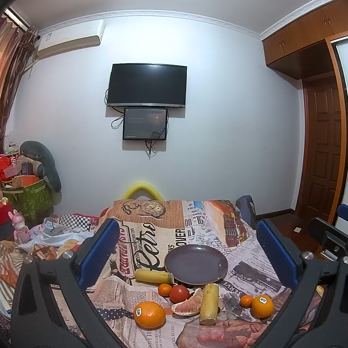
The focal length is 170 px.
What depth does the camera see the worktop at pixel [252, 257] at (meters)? Looking through the camera, the worktop at pixel [252, 257] is about 0.47 m away.
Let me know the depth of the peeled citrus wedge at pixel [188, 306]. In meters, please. Seen from the camera, the peeled citrus wedge at pixel [188, 306] lies at a depth of 0.27 m.
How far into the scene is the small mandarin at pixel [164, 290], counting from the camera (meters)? The range from the camera to the small mandarin at pixel [164, 290] is 0.33 m.
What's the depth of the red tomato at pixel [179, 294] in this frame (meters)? In this image, the depth of the red tomato at pixel [179, 294] is roughly 0.31 m.
